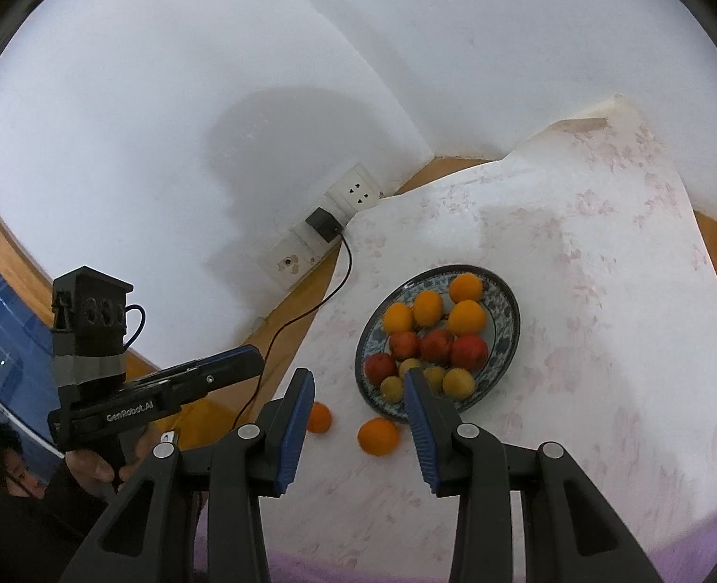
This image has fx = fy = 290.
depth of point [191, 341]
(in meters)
0.53 meters

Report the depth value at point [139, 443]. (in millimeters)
145 millimeters

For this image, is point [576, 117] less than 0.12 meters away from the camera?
No

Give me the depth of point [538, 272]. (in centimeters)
25 centimeters

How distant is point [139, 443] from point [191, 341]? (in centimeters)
43 centimeters

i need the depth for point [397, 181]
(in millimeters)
567 millimeters

